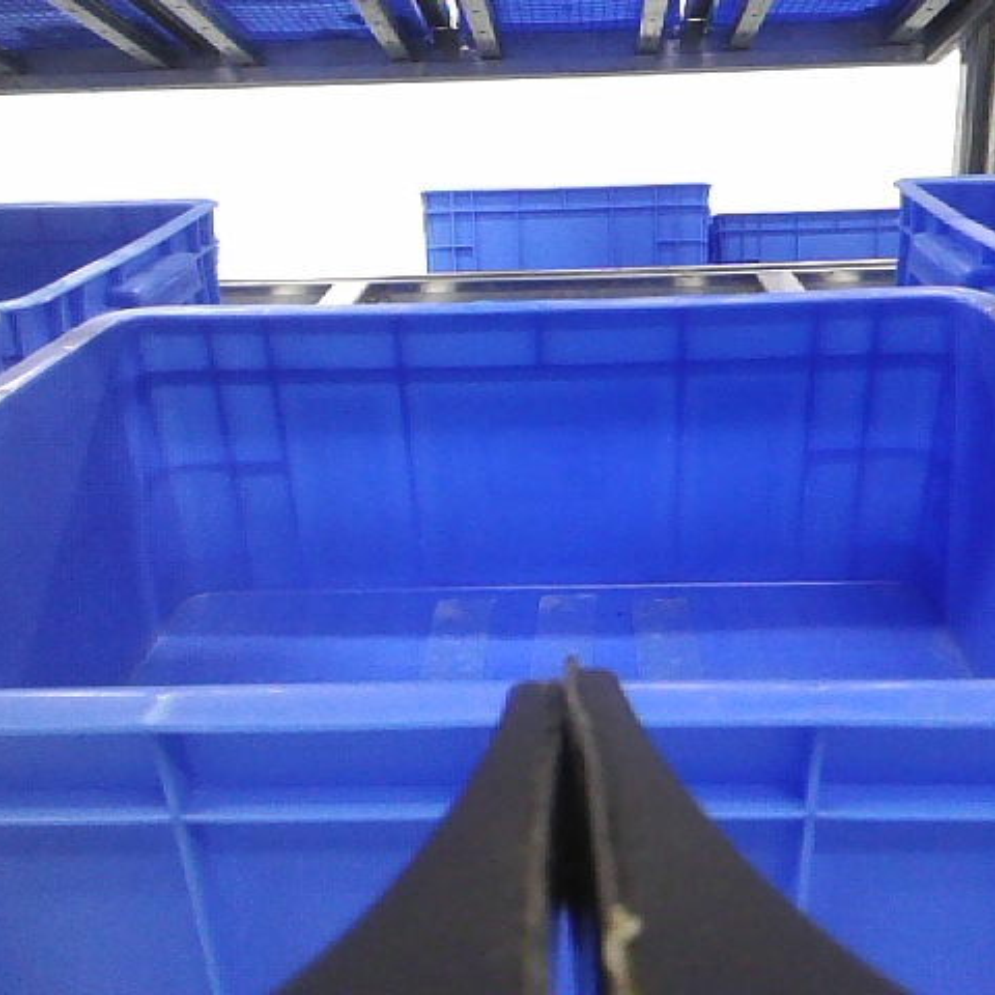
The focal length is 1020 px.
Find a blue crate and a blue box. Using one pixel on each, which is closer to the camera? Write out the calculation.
Blue crate: at (577, 226), depth ≈ 154.4 cm
Blue box: at (231, 571), depth ≈ 55.5 cm
Depths: 55.5 < 154.4
Closer: blue box
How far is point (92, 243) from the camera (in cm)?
81.8
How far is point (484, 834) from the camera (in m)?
0.081
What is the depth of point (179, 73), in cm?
207.5
